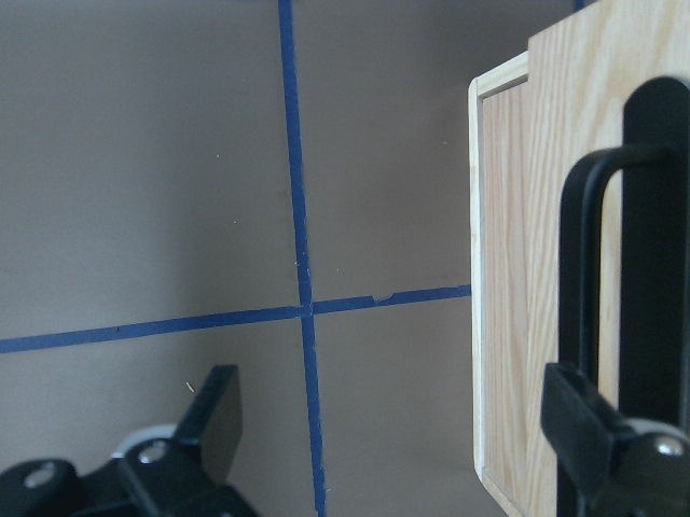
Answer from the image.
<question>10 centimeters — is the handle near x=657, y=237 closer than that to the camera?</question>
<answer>no</answer>
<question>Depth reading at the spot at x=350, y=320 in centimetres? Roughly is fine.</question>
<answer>39 centimeters</answer>
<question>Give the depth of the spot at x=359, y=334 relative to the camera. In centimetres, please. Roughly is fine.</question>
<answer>39 centimeters</answer>
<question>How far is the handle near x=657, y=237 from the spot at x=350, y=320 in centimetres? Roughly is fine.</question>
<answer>25 centimeters</answer>
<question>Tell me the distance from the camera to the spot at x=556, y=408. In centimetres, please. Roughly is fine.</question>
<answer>13 centimeters</answer>
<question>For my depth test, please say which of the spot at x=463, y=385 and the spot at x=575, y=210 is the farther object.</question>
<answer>the spot at x=463, y=385</answer>
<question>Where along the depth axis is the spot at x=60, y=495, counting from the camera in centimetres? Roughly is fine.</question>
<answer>9 centimeters</answer>
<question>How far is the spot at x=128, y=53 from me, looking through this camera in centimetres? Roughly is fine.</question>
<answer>33 centimeters</answer>
